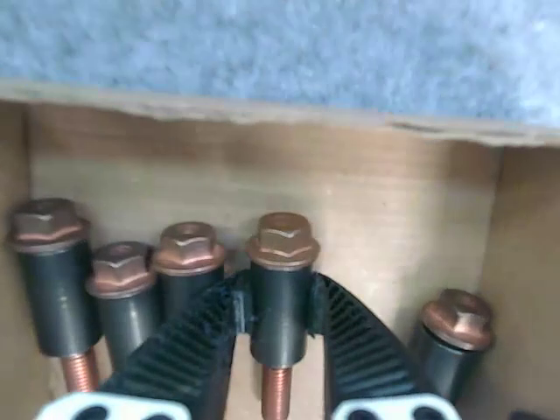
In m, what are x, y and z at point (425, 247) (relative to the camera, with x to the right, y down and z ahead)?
(0.041, 0.011, 0.121)

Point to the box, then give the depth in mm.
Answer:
(262, 166), 115 mm

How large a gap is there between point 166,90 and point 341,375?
0.086 meters

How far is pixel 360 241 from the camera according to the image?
0.121 metres

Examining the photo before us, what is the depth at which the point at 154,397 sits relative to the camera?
78 millimetres

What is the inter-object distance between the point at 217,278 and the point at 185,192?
0.028m

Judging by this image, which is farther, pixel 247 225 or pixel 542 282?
pixel 247 225

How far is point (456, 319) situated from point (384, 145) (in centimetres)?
5.2

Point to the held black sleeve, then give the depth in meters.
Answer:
(281, 329), 0.110 meters

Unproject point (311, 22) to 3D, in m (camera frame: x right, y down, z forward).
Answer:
(0.005, -0.050, 0.105)

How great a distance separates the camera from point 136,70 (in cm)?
10.9

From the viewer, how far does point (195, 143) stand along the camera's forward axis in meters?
0.113

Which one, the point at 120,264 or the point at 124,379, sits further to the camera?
the point at 120,264

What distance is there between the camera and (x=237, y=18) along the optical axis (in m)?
0.105

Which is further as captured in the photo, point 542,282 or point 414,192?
point 414,192

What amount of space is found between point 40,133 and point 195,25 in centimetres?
5.4

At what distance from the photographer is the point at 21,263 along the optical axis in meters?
0.107

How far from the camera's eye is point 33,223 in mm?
101

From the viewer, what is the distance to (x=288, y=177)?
0.115 metres
